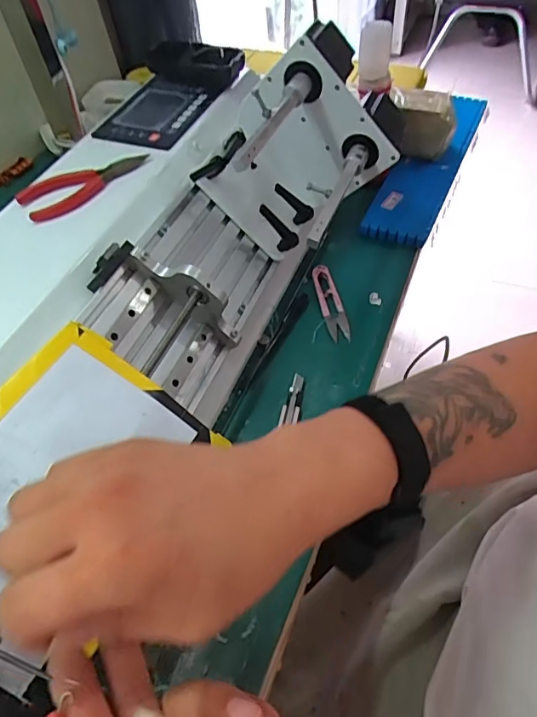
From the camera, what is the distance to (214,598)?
0.749 feet

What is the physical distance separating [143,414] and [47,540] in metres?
0.128

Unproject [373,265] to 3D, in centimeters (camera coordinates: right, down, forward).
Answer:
(11.8, -10.5, 56.1)

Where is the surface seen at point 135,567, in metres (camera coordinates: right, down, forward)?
(-0.055, 0.087, 0.210)

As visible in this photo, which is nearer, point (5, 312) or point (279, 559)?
point (279, 559)

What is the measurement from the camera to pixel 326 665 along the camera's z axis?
46.7cm

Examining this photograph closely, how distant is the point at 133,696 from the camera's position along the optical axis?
25.7 cm

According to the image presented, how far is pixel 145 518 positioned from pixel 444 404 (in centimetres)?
19.7

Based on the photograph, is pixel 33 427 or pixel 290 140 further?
pixel 290 140

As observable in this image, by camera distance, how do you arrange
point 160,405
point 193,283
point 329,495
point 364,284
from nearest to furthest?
point 329,495 → point 160,405 → point 193,283 → point 364,284

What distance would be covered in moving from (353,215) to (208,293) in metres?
0.292

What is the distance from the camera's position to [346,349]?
49.4 cm

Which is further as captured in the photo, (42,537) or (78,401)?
(78,401)

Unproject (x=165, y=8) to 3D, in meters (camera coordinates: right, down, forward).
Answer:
(-0.180, -0.612, 0.878)

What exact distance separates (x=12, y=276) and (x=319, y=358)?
277mm

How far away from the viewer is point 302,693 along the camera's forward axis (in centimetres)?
45.0

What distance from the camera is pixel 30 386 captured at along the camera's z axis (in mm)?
327

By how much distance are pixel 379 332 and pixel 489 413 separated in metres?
0.201

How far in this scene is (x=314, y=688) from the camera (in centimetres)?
45.3

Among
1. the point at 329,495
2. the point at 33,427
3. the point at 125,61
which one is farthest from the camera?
the point at 125,61

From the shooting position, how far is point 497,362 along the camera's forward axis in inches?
13.62

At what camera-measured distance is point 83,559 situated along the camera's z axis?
0.681 feet

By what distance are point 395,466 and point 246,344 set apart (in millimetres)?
247
